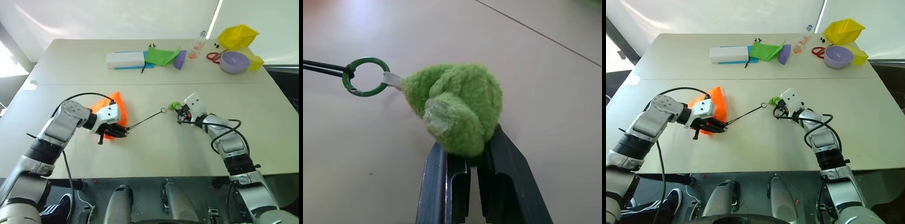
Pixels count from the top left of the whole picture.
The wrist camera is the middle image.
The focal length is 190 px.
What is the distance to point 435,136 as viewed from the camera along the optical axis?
0.06 m

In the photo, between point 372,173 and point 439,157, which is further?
point 372,173

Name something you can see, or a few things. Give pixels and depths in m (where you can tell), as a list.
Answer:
- green fuzzy pompom (455, 107): 0.063 m
- green ring (365, 76)

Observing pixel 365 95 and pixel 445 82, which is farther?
pixel 365 95

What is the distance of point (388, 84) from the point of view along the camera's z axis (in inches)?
4.18

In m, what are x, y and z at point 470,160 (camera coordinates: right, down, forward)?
(0.007, 0.018, 0.068)

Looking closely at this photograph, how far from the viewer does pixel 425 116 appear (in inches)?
2.60

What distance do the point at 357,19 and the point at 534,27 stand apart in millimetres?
188

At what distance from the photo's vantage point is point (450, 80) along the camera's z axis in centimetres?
7.4

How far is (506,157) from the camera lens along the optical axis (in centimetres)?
6.4

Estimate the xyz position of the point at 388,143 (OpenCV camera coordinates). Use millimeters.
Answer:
(-34, 18, 102)

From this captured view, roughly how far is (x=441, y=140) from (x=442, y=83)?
0.02 m

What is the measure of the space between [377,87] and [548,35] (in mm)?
196

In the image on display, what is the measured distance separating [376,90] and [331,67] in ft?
0.09

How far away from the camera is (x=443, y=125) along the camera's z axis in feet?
0.20

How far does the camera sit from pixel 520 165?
6.3 cm

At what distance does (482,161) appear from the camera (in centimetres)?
6.9

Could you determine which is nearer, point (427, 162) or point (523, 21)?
point (427, 162)
